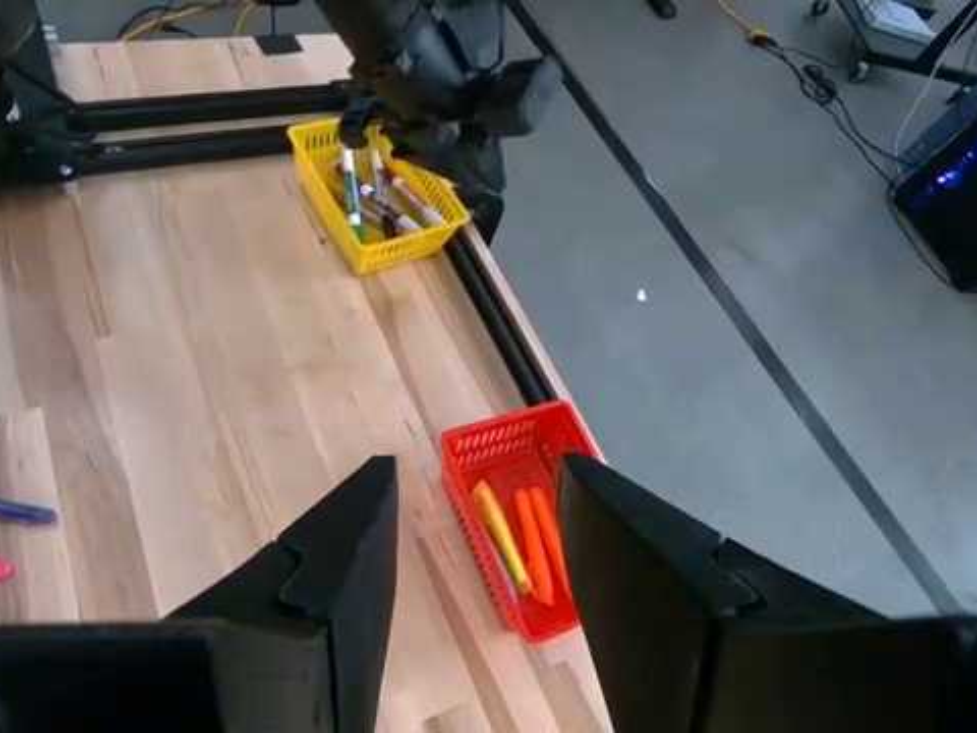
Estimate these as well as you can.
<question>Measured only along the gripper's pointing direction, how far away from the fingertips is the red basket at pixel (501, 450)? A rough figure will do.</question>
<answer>The forward offset of the red basket at pixel (501, 450) from the gripper's fingertips along the gripper's axis is 37 centimeters.</answer>
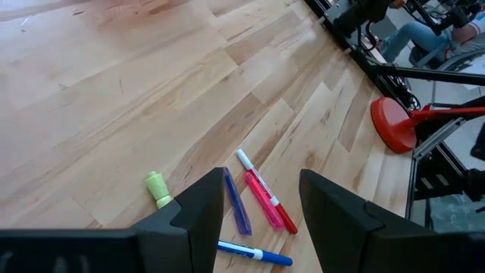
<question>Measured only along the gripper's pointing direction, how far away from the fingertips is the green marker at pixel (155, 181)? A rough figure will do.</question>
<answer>The forward offset of the green marker at pixel (155, 181) from the gripper's fingertips along the gripper's axis is 13 centimeters.</answer>
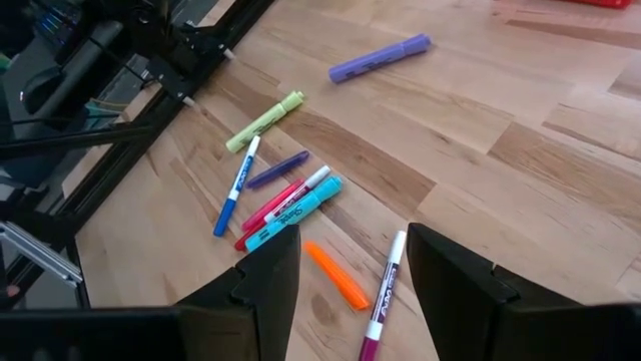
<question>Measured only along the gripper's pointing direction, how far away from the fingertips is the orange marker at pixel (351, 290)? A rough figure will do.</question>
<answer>The forward offset of the orange marker at pixel (351, 290) from the gripper's fingertips along the gripper's axis is 13 centimeters.</answer>
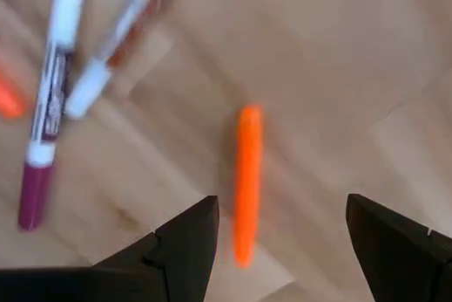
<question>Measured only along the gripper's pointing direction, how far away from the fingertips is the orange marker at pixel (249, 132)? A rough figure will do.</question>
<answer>The forward offset of the orange marker at pixel (249, 132) from the gripper's fingertips along the gripper's axis is 4 centimeters.</answer>
